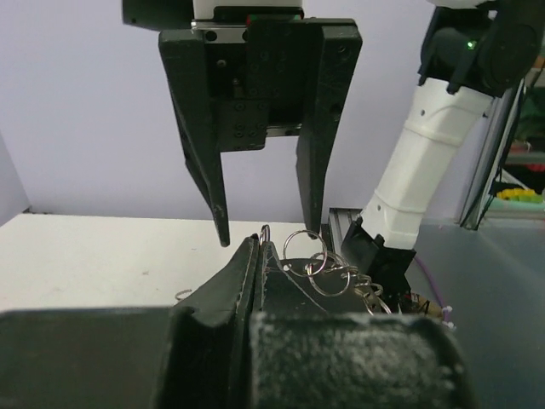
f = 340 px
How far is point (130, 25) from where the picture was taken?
Somewhere near 23.3 cm.

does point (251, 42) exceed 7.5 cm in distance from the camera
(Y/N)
Y

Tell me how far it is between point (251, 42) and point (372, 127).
Straight line: 54.1 cm.

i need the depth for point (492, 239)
The camera is 67.8 cm from point (492, 239).

